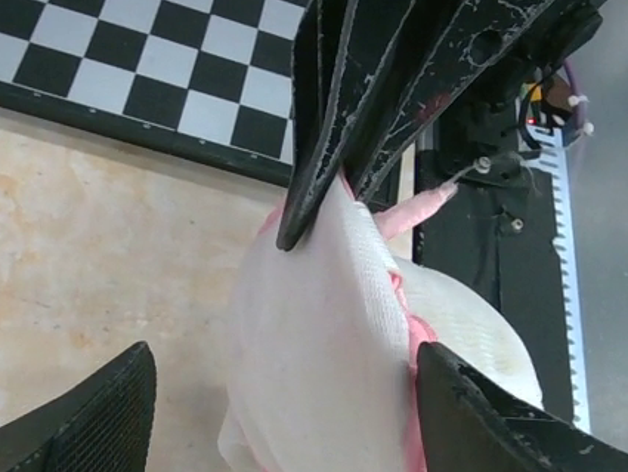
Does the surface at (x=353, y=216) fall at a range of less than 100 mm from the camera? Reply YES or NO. NO.
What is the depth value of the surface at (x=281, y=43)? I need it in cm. I'd estimate 48.5 cm.
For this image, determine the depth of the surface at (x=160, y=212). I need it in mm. Roughly 418 mm from the viewpoint.
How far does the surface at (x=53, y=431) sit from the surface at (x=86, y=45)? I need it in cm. Looks like 39.6 cm.
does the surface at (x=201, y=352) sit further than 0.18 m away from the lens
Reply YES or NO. YES.
